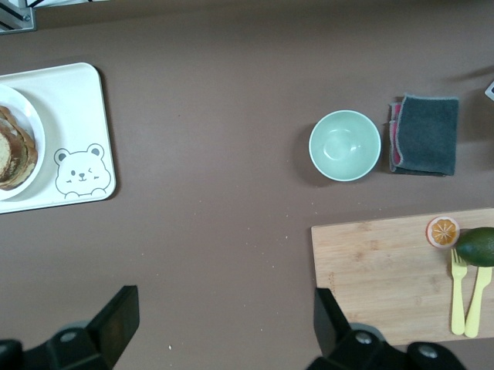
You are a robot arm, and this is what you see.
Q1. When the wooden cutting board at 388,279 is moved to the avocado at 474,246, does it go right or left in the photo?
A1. Right.

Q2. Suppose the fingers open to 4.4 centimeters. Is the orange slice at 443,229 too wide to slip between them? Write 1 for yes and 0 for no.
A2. 1

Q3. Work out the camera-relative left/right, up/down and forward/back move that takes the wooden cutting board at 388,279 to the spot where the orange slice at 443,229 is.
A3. Right: 9.3 centimeters; up: 9.5 centimeters; back: 1.4 centimeters.

